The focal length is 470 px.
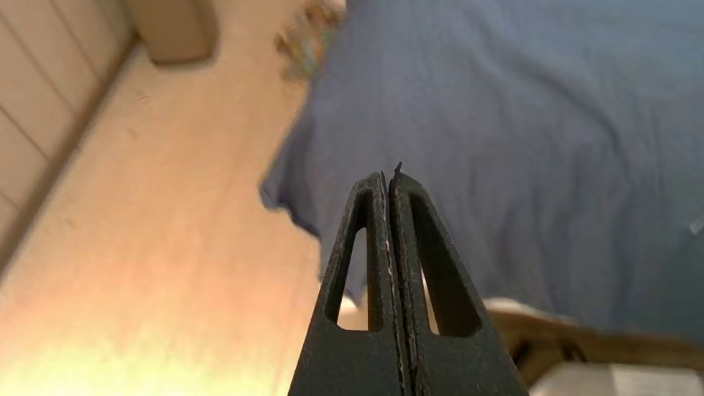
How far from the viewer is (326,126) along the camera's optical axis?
34.3cm

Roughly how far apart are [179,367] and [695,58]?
717 mm

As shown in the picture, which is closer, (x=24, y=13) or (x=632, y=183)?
(x=632, y=183)

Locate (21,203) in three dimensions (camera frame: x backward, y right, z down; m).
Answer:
(-0.807, -0.577, 0.009)

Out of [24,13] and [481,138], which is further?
[24,13]

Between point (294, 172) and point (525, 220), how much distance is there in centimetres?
18.4

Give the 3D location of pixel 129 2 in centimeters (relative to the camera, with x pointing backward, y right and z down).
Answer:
(-90.2, -42.9, -37.7)

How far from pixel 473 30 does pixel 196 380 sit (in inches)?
24.19

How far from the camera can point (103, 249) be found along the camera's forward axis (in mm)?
793

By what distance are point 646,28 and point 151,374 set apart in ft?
2.422

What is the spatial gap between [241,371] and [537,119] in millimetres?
564

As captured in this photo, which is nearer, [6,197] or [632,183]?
[632,183]

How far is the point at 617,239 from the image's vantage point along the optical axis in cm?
35.3

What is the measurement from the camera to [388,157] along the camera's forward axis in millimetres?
325

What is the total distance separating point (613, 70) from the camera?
0.333 metres

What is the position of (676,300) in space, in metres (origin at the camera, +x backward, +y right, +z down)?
(-0.363, 0.251, 0.080)

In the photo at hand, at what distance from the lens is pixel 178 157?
0.888 metres

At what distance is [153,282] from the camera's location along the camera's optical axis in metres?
0.764

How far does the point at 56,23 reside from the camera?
0.824 m

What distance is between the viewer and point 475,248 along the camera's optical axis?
1.205ft

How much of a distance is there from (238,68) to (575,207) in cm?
84.2
